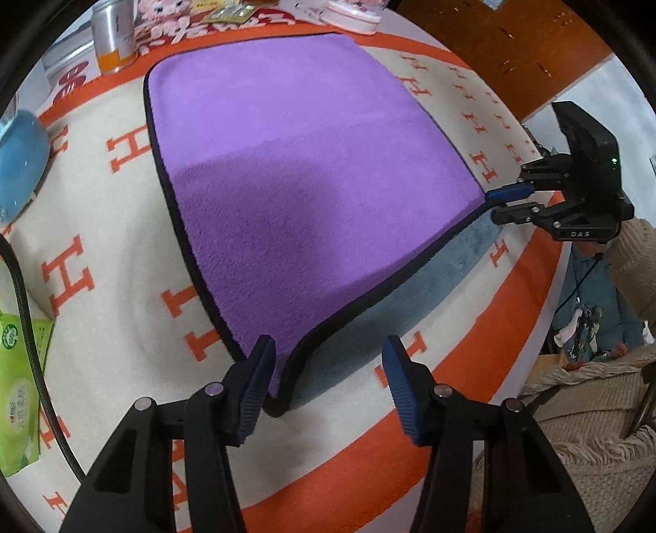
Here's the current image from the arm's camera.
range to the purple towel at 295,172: 16 cm
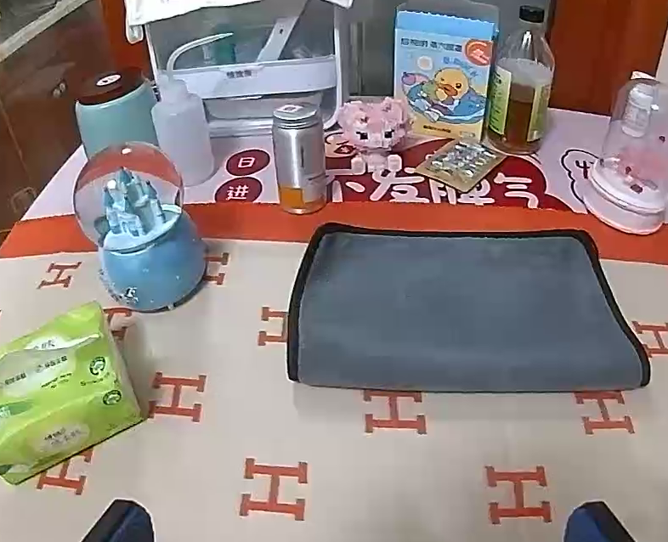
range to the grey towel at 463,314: 43 cm
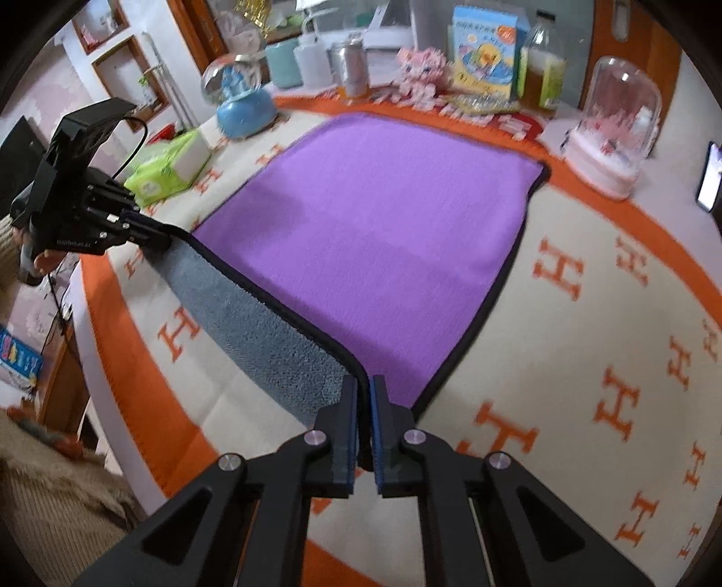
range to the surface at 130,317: 24 cm
